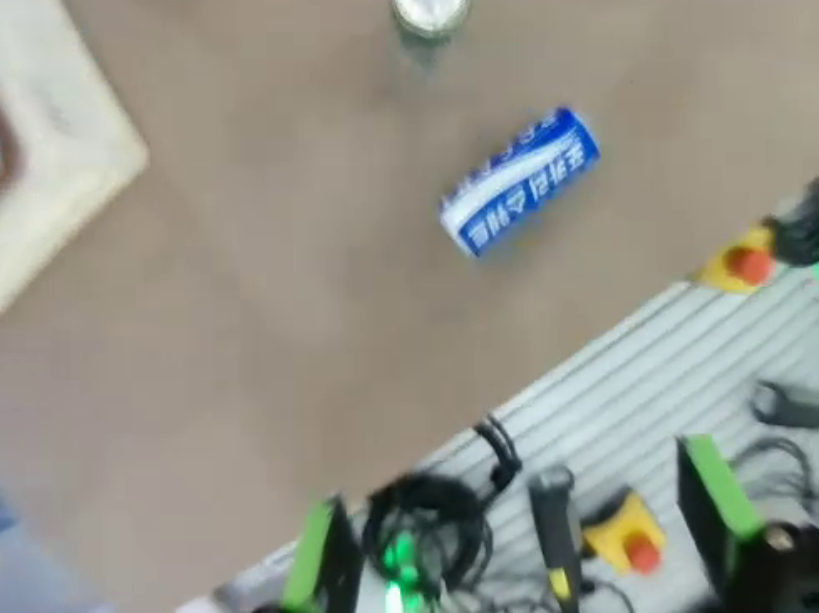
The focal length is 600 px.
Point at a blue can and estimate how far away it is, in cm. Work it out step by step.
Position in the image: (556, 148)
Edges: (450, 234), (584, 126)
Size in pixels = √((584 − 450)² + (234 − 126)²) = 172 px
True size ≈ 13.5 cm
Distance = focal length × true size / size in pixels = 600 × 13.5 / 172 = 47.1 cm
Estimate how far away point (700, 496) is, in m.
0.118
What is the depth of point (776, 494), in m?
0.769
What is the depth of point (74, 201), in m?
0.368
